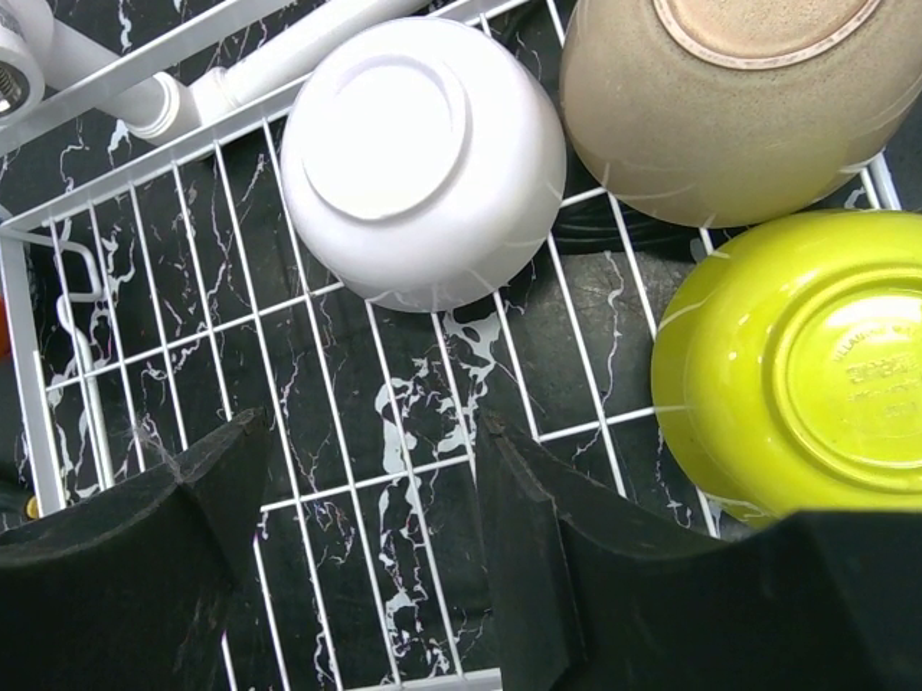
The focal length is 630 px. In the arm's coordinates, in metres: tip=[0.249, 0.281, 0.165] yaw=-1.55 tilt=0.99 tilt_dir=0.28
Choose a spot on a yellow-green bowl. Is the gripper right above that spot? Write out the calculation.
Yellow-green bowl: pixel (833, 341)
Spot straight below the gripper: (497, 410)
Error right in the picture ~ 0.111 m
Error up in the picture ~ 0.020 m
Picture right, in the arm's axes = (cos(yaw), sin(yaw)) = (cos(-1.55), sin(-1.55)) = (0.021, -1.000)
Picture up, in the arm's axes = (-sin(yaw), cos(yaw)) = (1.000, 0.021)
Move = error right * picture right + error up * picture up = 0.111 * (0.021, -1.000) + 0.020 * (1.000, 0.021) = (0.022, -0.111) m
Target = tip + move = (0.249, 0.281) + (0.022, -0.111) = (0.271, 0.170) m
Distance to move = sqrt(0.022**2 + (-0.111)**2) = 0.113 m
Lined up (within 0.02 m)? 0.113 >= 0.02, so no
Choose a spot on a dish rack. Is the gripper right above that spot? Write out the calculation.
Dish rack: pixel (28, 229)
Spot straight below the gripper: (497, 410)
Error right in the picture ~ -0.236 m
Error up in the picture ~ 0.097 m
Picture right, in the arm's axes = (cos(yaw), sin(yaw)) = (cos(-1.55), sin(-1.55)) = (0.021, -1.000)
Picture up, in the arm's axes = (-sin(yaw), cos(yaw)) = (1.000, 0.021)
Move = error right * picture right + error up * picture up = -0.236 * (0.021, -1.000) + 0.097 * (1.000, 0.021) = (0.092, 0.238) m
Target = tip + move = (0.249, 0.281) + (0.092, 0.238) = (0.341, 0.519) m
Distance to move = sqrt(0.092**2 + 0.238**2) = 0.255 m
Lined up (within 0.02 m)? 0.255 >= 0.02, so no
